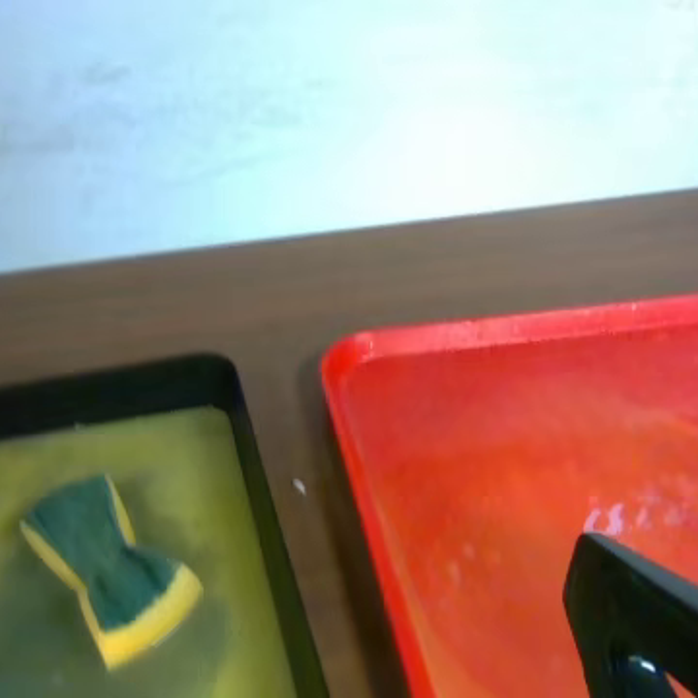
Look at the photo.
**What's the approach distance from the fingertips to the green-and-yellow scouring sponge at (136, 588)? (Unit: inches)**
5.3 in.

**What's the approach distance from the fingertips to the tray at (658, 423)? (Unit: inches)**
10.2 in.

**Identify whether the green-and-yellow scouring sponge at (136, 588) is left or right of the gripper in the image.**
Left.

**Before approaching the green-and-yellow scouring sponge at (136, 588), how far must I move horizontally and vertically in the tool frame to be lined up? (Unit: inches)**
2.2 in to the left, 5.8 in down.

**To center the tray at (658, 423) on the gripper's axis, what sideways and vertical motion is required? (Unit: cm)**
24.6 cm to the right, 13.9 cm down.

